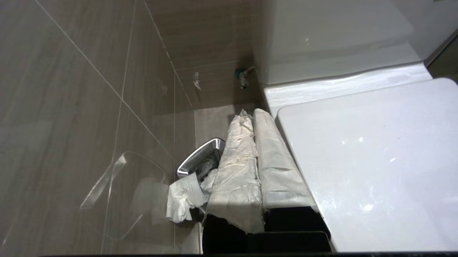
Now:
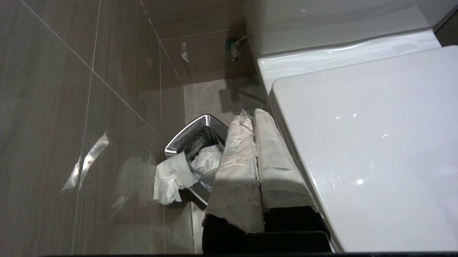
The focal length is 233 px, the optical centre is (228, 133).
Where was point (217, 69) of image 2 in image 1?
[226, 95]
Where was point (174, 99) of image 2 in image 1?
[186, 123]
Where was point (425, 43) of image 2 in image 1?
[417, 75]
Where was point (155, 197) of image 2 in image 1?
[168, 215]
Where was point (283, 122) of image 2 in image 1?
[288, 146]
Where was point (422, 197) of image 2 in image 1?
[420, 218]
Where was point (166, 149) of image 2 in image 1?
[179, 170]
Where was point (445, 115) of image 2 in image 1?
[438, 141]
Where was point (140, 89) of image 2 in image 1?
[158, 114]
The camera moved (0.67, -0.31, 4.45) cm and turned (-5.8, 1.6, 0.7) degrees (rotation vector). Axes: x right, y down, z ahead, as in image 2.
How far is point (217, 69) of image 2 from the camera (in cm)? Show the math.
Match in image 1: (226, 95)
Lens distortion: small
Corrected for the turn = (226, 95) rotated by (5.8, -1.6, -0.7) degrees = (219, 70)
Parallax in x = 219 - 217 = 2 px, too small to triangulate
Depth ≈ 97.1 cm
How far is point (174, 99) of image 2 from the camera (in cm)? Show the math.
Match in image 1: (186, 123)
Lens distortion: small
Corrected for the turn = (186, 123) rotated by (5.8, -1.6, -0.7) degrees = (179, 100)
Parallax in x = 179 - 174 = 5 px, too small to triangulate
Depth ≈ 87.2 cm
